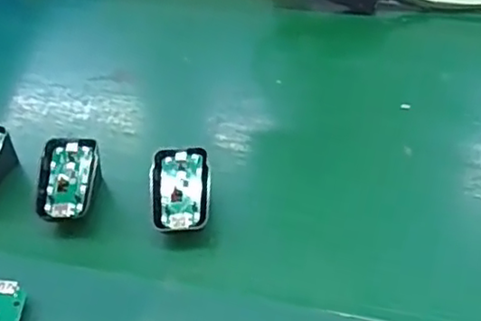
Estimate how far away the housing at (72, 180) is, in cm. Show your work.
Endpoints: (66, 138), (66, 220)
Physical size ≈ 6.6 cm
Apparent size = 220 − 138 = 82 px
Focal length ≈ 620 px
Depth = focal length × physical size ÷ apparent size = 620 × 6.6 ÷ 82 = 49.9 cm
